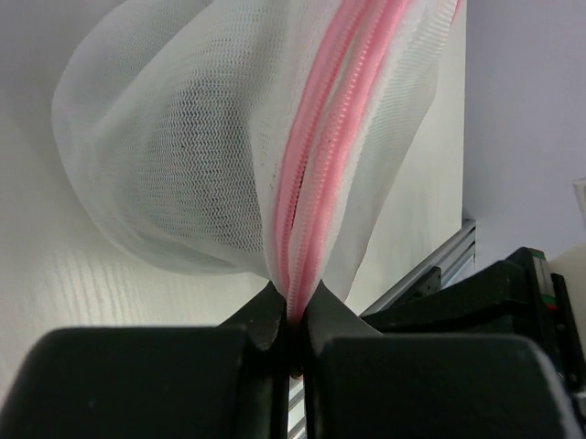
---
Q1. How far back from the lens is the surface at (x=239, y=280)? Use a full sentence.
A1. The distance from the camera to the surface at (x=239, y=280) is 256 millimetres.

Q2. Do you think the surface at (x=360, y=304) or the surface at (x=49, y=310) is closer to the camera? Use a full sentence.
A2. From the camera's viewpoint, the closer of the surface at (x=360, y=304) and the surface at (x=49, y=310) is the surface at (x=49, y=310).

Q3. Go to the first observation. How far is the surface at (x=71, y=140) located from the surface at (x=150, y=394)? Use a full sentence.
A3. Between the surface at (x=71, y=140) and the surface at (x=150, y=394), the distance is 164 millimetres.

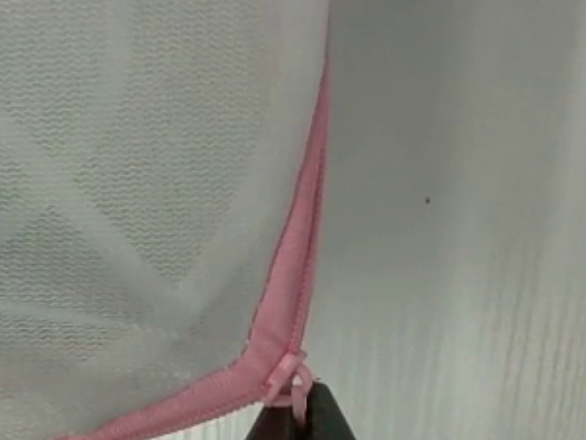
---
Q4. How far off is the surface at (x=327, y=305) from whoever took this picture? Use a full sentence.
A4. The distance between the camera and the surface at (x=327, y=305) comes out to 254 millimetres.

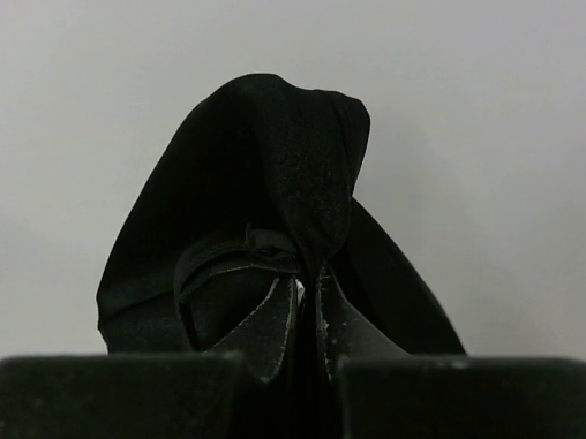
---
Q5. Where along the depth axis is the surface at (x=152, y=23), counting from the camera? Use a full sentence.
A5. The camera is separated from the surface at (x=152, y=23) by 252 millimetres.

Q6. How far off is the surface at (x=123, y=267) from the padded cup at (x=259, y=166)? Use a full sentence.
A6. The vector from the padded cup at (x=259, y=166) to the surface at (x=123, y=267) has a length of 72 millimetres.

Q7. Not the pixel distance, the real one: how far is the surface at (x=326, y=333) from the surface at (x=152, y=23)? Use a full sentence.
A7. The surface at (x=326, y=333) and the surface at (x=152, y=23) are 226 millimetres apart.

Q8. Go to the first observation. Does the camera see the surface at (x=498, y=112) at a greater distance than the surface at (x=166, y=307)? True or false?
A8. true

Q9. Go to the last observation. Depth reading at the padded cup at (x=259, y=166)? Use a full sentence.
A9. Relative to the camera, the padded cup at (x=259, y=166) sits at a depth of 152 millimetres.

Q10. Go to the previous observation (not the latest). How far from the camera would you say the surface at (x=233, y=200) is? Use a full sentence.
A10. Looking through the camera, the surface at (x=233, y=200) is about 155 millimetres away.

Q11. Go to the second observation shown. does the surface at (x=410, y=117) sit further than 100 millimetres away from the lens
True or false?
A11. true

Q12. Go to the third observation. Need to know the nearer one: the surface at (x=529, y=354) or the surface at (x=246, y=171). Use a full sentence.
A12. Measured from the camera, the closer of the surface at (x=529, y=354) and the surface at (x=246, y=171) is the surface at (x=246, y=171).

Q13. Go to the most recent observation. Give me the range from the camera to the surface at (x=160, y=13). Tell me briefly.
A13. The camera depth at the surface at (x=160, y=13) is 250 millimetres.

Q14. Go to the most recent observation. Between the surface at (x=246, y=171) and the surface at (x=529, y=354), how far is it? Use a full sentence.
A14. The surface at (x=246, y=171) lies at a distance from the surface at (x=529, y=354) of about 265 millimetres.

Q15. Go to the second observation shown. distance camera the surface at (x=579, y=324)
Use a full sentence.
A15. The range from the camera to the surface at (x=579, y=324) is 237 millimetres.

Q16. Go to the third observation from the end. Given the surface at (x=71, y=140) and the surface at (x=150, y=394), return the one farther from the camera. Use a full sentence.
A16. Of the surface at (x=71, y=140) and the surface at (x=150, y=394), the one sitting further away is the surface at (x=71, y=140).

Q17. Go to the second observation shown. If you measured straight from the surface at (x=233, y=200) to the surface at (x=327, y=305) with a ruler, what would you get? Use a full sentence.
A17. The surface at (x=327, y=305) lies at a distance from the surface at (x=233, y=200) of about 107 millimetres.

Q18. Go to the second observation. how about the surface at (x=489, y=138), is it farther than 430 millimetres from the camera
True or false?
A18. false

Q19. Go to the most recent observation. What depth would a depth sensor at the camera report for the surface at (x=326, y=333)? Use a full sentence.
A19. Measured from the camera, the surface at (x=326, y=333) is 89 millimetres away.

